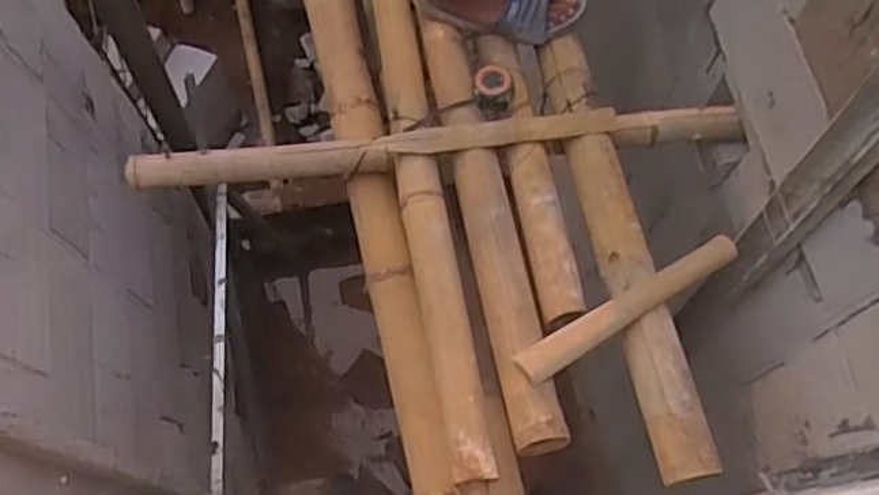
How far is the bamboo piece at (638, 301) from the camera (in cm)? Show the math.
Edges: (523, 372), (735, 245)
Real size ≈ 35.9 cm
Apparent size = sqrt((735 - 523)^2 + (372 - 245)^2) = 247 px
Focal length ≈ 790 px
Depth = focal length * real size / apparent size = 790 * 35.9 / 247 = 114.8 cm
